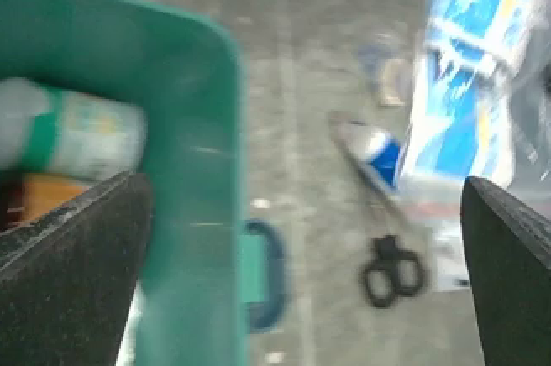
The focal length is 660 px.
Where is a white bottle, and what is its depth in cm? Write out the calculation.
Position in the image: (22, 123)
Edge pixels: (22, 168), (33, 83)
Span in the image = √((33 − 22)² + (168 − 83)²) = 86 px
True span ≈ 4.0 cm
Distance from the camera = focal length × true span / span in the image = 660 × 4.0 / 86 = 30.7 cm
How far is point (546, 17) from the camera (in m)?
0.218
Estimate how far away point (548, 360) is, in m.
0.087
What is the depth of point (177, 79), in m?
0.319
